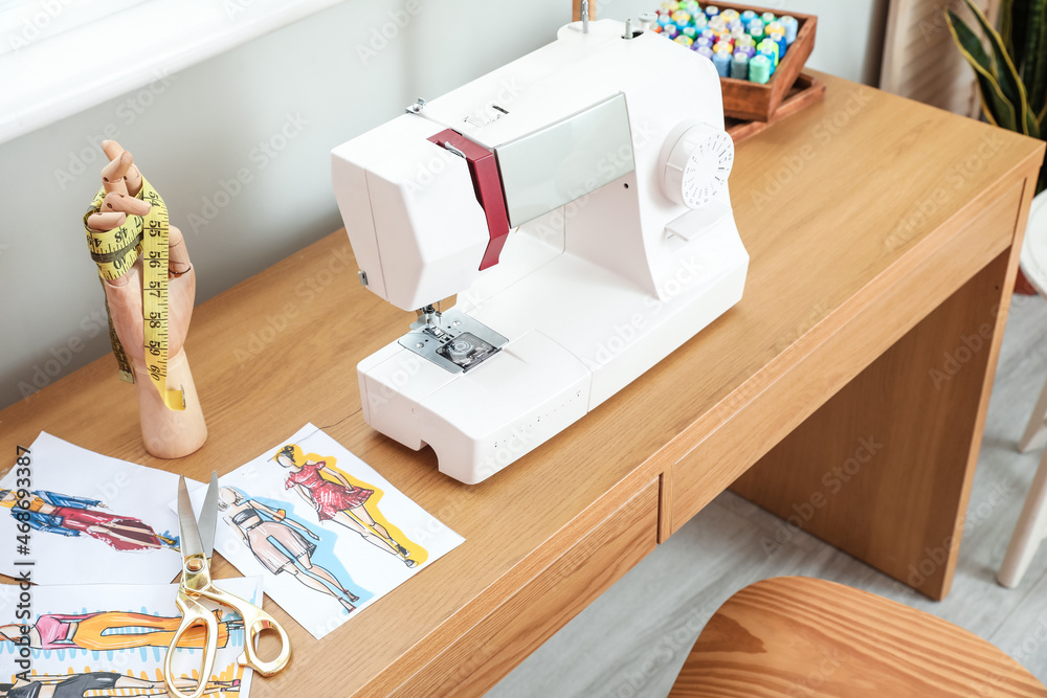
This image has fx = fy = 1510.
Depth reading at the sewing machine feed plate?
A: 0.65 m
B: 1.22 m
B
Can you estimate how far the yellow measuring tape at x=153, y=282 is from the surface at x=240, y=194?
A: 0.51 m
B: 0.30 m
B
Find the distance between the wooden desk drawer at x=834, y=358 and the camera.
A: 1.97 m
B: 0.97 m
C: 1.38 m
C
